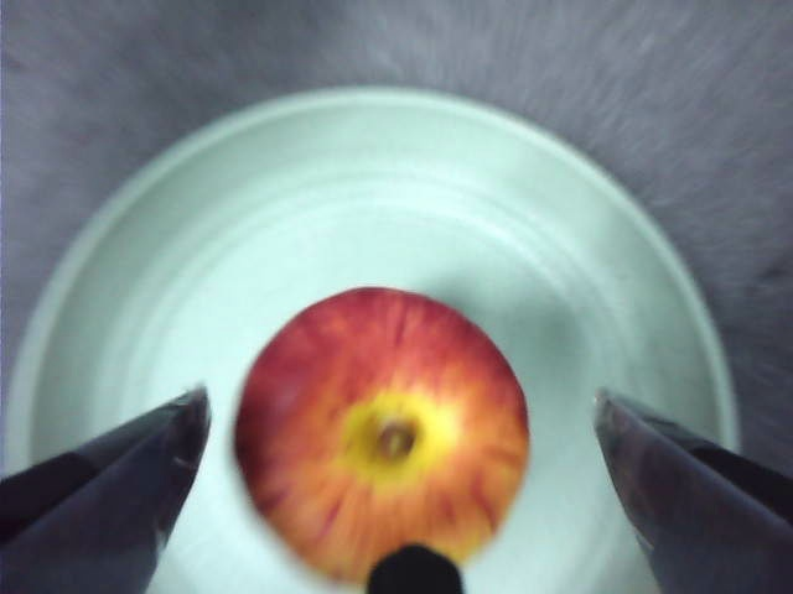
Right now, the green plate at <304, 198> is 83 millimetres from the gripper tips.
The distance from the camera to the apple at <381, 436> is 112 millimetres.
